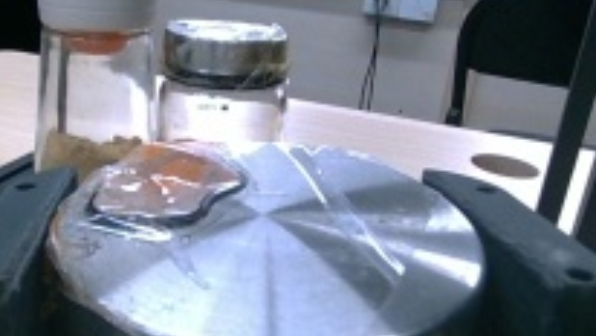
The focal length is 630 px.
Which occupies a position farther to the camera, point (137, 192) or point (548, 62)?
point (548, 62)

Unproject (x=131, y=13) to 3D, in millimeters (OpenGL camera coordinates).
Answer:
(-71, 66, -261)

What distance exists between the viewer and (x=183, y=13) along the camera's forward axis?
182.7 cm

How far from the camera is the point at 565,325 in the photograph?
0.250ft

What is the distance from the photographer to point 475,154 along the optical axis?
57.8cm

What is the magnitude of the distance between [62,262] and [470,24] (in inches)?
42.83

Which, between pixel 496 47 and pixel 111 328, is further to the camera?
pixel 496 47

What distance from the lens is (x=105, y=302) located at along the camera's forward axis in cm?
6.7

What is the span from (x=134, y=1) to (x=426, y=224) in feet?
0.677

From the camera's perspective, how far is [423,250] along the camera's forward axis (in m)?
0.084

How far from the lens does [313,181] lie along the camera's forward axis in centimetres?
9.9

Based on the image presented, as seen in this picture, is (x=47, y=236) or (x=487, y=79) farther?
(x=487, y=79)

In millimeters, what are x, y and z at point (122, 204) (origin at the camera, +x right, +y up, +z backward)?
(-25, -5, -87)

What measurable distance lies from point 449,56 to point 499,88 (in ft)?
0.497

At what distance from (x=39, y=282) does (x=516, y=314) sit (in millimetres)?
59

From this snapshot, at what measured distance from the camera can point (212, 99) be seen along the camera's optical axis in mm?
229

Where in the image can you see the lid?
(267, 265)

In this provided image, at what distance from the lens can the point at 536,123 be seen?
1.626 meters
